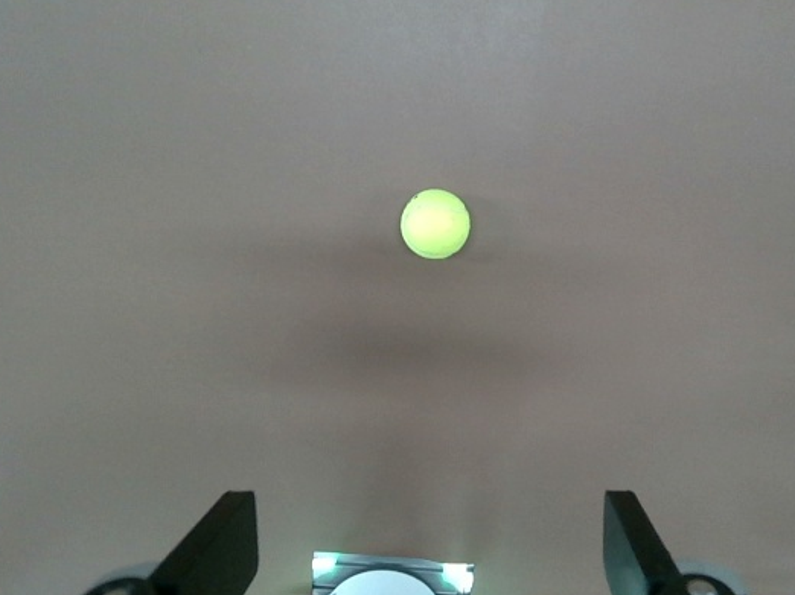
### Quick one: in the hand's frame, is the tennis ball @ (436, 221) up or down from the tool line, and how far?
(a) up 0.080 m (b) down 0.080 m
a

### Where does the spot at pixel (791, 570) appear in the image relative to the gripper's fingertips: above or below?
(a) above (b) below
b

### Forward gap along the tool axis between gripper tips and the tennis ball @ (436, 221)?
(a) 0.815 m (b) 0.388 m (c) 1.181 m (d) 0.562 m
b

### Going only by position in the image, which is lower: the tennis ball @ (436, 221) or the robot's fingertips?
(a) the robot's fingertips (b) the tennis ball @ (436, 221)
a

